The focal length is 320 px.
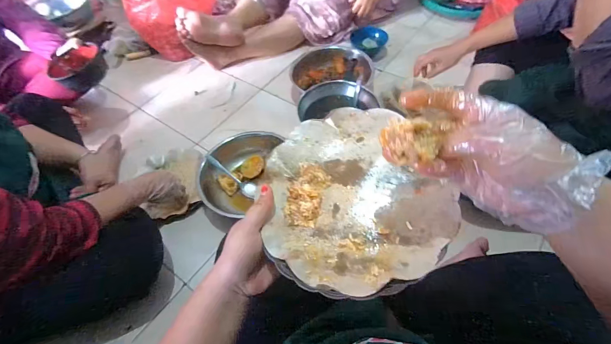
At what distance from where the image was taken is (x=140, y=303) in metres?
0.681

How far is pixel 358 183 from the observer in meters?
0.381

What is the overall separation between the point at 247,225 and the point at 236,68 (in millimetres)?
942

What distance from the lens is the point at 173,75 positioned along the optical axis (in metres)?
1.142

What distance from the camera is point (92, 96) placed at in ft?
3.795

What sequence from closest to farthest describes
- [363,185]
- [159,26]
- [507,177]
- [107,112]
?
[507,177] < [363,185] < [107,112] < [159,26]

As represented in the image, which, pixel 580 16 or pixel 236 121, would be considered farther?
pixel 236 121

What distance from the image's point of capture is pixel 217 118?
3.351 feet

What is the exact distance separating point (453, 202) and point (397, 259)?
0.287 ft

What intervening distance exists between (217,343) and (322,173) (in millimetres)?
223

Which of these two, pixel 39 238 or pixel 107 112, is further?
pixel 107 112

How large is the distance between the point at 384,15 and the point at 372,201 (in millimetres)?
1109

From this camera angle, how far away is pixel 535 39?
800 mm

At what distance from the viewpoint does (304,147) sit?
1.357 ft

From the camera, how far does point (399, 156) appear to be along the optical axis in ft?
0.887

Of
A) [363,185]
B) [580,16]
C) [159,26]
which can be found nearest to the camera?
[363,185]

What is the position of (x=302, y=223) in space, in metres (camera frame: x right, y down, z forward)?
(-0.003, 0.060, 0.367)

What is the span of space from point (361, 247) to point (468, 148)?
0.495 feet

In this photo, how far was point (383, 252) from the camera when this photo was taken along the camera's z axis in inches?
13.03

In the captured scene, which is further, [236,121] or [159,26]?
[159,26]

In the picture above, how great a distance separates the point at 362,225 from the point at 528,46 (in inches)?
31.23

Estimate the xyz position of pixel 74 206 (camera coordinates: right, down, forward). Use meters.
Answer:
(-0.422, 0.063, 0.578)

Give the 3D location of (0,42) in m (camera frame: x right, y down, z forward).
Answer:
(-0.914, -0.387, 0.947)
